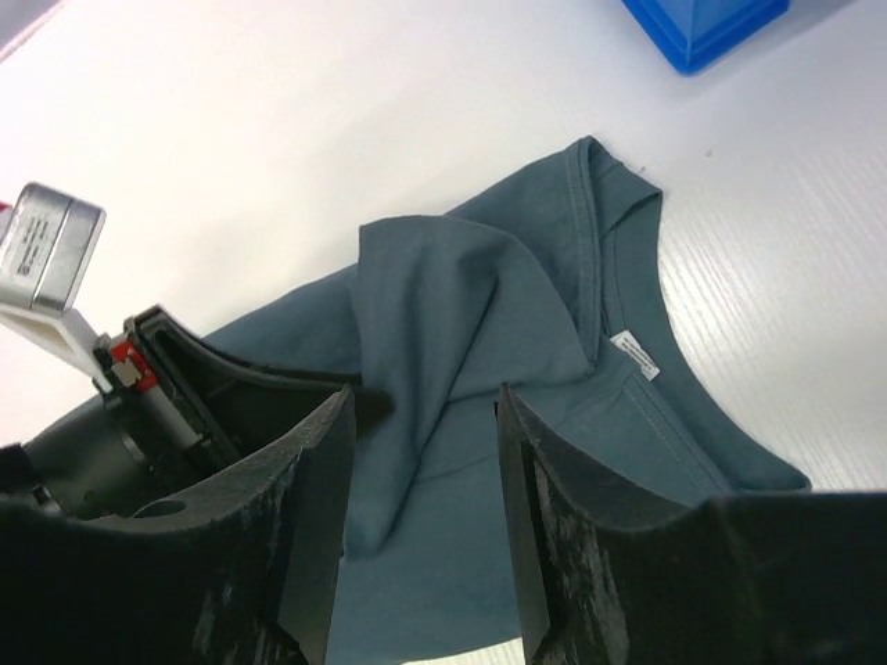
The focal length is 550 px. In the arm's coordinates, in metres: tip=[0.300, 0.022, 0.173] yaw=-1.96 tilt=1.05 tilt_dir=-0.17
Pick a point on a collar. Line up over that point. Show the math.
Collar: at (610, 263)
Where the gripper would land: (544, 408)
Error right in the image ≈ 0.039 m
Error up in the image ≈ 0.076 m
Image right, in the arm's axes = (cos(yaw), sin(yaw)) = (cos(-1.96), sin(-1.96)) = (-0.379, -0.925)
Image up, in the arm's axes = (-sin(yaw), cos(yaw)) = (0.925, -0.379)
Move = error right × image right + error up × image up = 0.039 × (-0.379, -0.925) + 0.076 × (0.925, -0.379) = (0.056, -0.065) m
Goal = tip + move = (0.300, 0.022) + (0.056, -0.065) = (0.356, -0.043) m
Length of the move = √(0.056² + (-0.065)²) = 0.086 m
Lined up already (within 0.02 m)? 0.086 ≥ 0.02, so no
